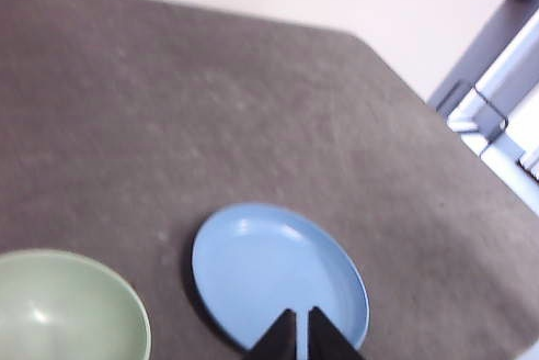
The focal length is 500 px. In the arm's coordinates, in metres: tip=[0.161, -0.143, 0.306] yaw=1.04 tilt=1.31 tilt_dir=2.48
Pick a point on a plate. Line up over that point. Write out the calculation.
Plate: at (278, 274)
Going straight down, the gripper lands: below the image
Error right in the image ≈ 0.099 m
Error up in the image ≈ 0.300 m
Image right, in the arm's axes = (cos(yaw), sin(yaw)) = (cos(1.04), sin(1.04)) = (0.506, 0.862)
Image up, in the arm's axes = (-sin(yaw), cos(yaw)) = (-0.862, 0.506)
Move = error right × image right + error up × image up = 0.099 × (0.506, 0.862) + 0.300 × (-0.862, 0.506) = (-0.209, 0.237) m
Target = tip + move = (0.161, -0.143) + (-0.209, 0.237) = (-0.048, 0.094) m
Length of the move = √((-0.209)² + 0.237²) = 0.316 m
Lined up before moving (within 0.02 m)? 0.316 ≥ 0.02, so no
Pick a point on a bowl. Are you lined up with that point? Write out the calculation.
Bowl: at (44, 340)
Going straight down, the gripper lands: below the image
Error right in the image ≈ -0.086 m
Error up in the image ≈ 0.159 m
Image right, in the arm's axes = (cos(yaw), sin(yaw)) = (cos(1.04), sin(1.04)) = (0.506, 0.862)
Image up, in the arm's axes = (-sin(yaw), cos(yaw)) = (-0.862, 0.506)
Move = error right × image right + error up × image up = -0.086 × (0.506, 0.862) + 0.159 × (-0.862, 0.506) = (-0.181, 0.006) m
Target = tip + move = (0.161, -0.143) + (-0.181, 0.006) = (-0.020, -0.137) m
Length of the move = √((-0.181)² + 0.006²) = 0.181 m
Lined up (within 0.02 m)? 0.181 ≥ 0.02, so no
